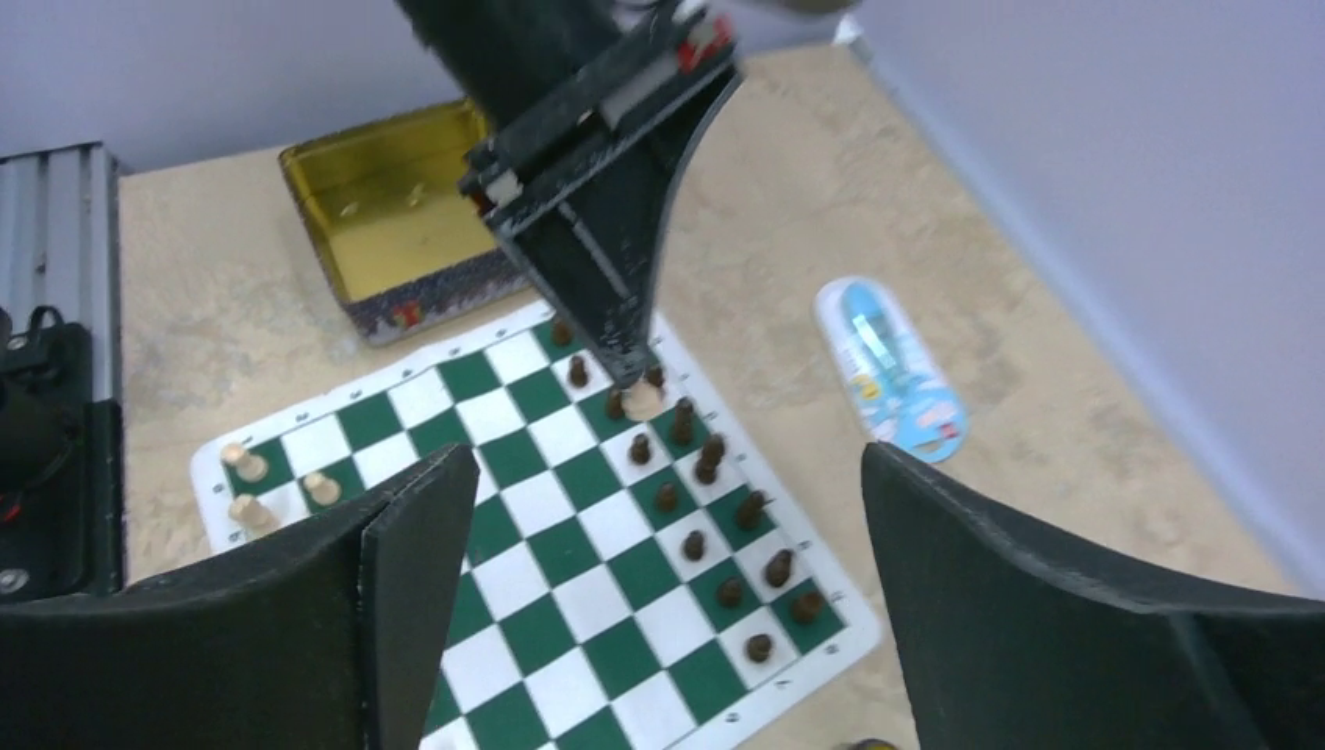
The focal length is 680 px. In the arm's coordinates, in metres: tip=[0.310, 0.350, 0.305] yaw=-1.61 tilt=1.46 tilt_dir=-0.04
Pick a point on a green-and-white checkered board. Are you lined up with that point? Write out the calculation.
Green-and-white checkered board: at (596, 660)
Where the gripper would land if lowered vertically: (640, 679)
Offset right in the picture ≈ -0.026 m
Offset up in the picture ≈ 0.010 m
Picture right, in the arm's axes = (cos(yaw), sin(yaw)) = (cos(-1.61), sin(-1.61)) = (-0.039, -0.999)
Picture up, in the arm's axes = (-sin(yaw), cos(yaw)) = (0.999, -0.039)
Move = offset right · picture right + offset up · picture up = -0.026 · (-0.039, -0.999) + 0.010 · (0.999, -0.039) = (0.011, 0.026) m
Goal = tip + move = (0.310, 0.350) + (0.011, 0.026) = (0.321, 0.376) m
Distance to move = √(0.011² + 0.026²) = 0.028 m
Lined up (within 0.02 m)? 0.028 ≥ 0.02, so no
